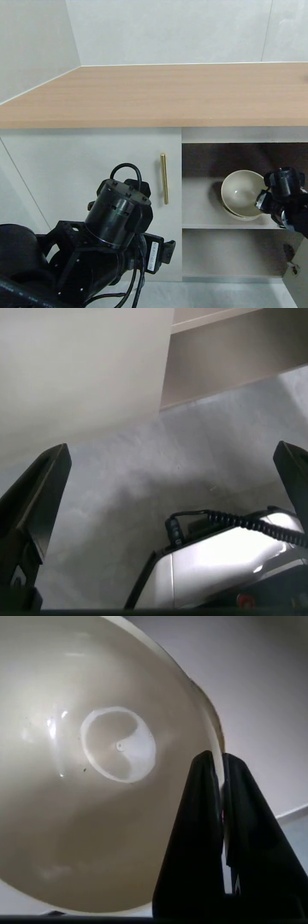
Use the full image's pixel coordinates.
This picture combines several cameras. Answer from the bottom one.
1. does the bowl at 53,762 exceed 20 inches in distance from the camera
No.
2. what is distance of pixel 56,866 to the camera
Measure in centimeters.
17.2 centimeters, roughly.
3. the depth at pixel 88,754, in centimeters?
Looks like 18.4 centimeters.
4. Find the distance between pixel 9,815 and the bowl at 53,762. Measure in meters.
Estimated: 0.038 meters.
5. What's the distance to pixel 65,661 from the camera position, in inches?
6.1 inches.
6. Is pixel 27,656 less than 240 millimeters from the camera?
Yes.
